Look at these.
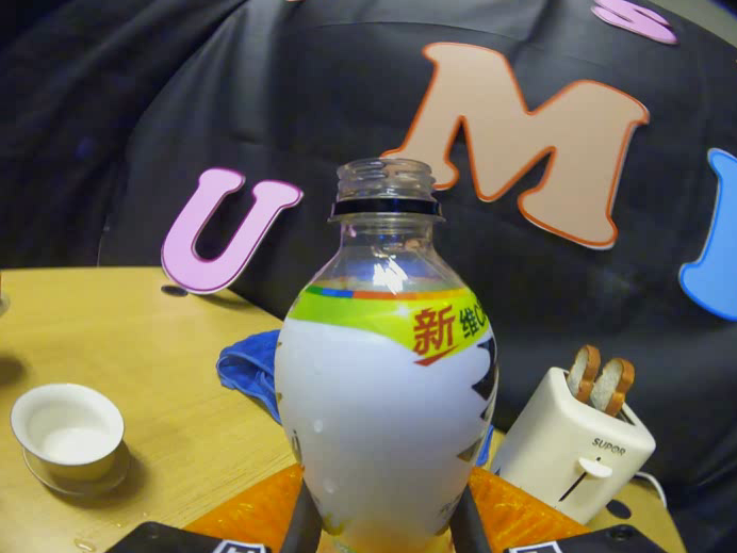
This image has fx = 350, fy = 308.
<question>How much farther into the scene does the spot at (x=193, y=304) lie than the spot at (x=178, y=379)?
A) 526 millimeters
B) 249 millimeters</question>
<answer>B) 249 millimeters</answer>
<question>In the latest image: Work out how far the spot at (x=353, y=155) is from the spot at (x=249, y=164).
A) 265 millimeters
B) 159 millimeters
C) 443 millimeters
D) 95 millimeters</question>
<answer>A) 265 millimeters</answer>
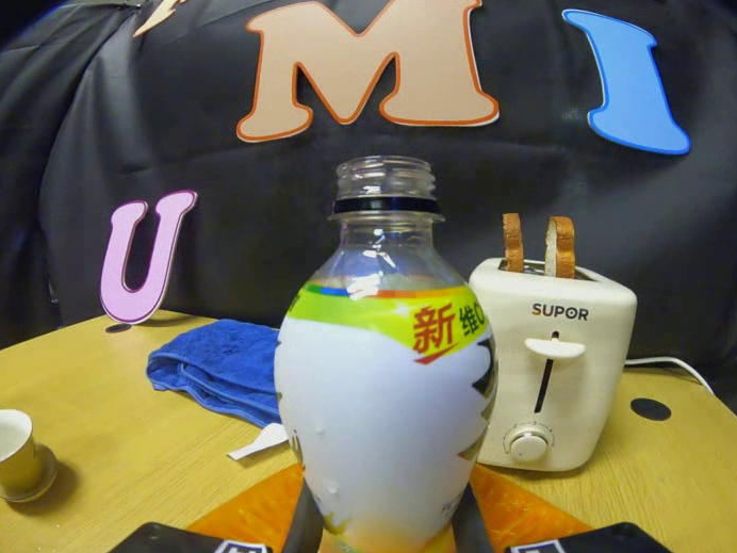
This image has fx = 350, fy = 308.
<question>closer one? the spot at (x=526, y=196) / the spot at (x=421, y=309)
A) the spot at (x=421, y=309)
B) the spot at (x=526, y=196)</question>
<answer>A) the spot at (x=421, y=309)</answer>
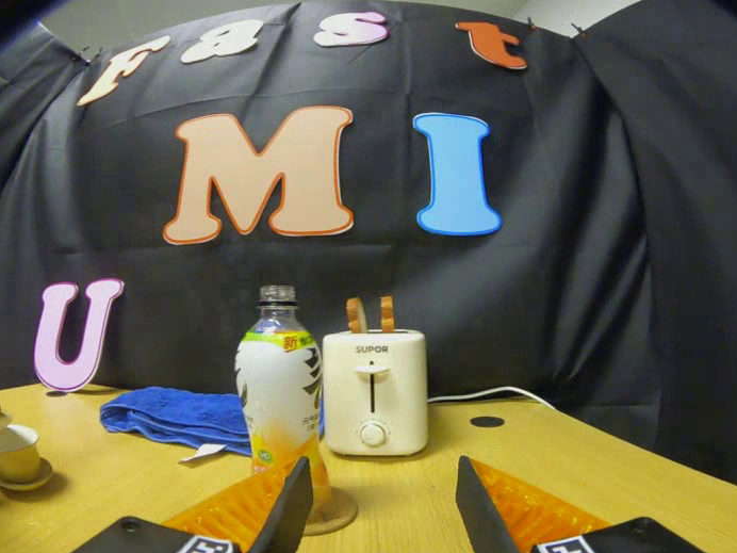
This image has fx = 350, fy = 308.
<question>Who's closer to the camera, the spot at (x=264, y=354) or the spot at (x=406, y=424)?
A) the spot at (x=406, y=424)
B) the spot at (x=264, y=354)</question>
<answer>B) the spot at (x=264, y=354)</answer>
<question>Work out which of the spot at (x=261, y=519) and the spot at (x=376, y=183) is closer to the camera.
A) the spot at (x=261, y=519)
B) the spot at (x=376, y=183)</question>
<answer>A) the spot at (x=261, y=519)</answer>
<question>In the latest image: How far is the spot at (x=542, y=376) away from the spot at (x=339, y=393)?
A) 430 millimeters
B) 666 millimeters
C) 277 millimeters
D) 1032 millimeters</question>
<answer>A) 430 millimeters</answer>
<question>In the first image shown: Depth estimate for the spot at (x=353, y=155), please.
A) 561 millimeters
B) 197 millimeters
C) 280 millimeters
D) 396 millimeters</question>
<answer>A) 561 millimeters</answer>
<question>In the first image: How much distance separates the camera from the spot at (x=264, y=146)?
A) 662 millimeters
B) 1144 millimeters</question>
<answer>A) 662 millimeters</answer>
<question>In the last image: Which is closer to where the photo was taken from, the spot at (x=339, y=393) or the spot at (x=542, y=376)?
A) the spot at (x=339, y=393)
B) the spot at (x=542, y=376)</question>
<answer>A) the spot at (x=339, y=393)</answer>
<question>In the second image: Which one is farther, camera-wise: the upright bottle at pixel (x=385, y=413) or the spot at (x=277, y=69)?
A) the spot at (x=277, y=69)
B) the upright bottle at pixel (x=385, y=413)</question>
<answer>A) the spot at (x=277, y=69)</answer>
